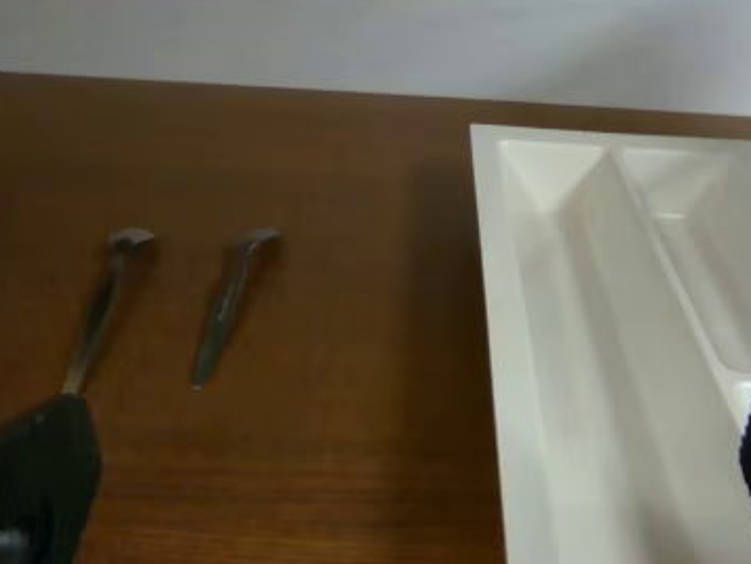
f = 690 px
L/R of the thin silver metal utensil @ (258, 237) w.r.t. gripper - left
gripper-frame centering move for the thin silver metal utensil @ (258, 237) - left 103 mm and down 140 mm
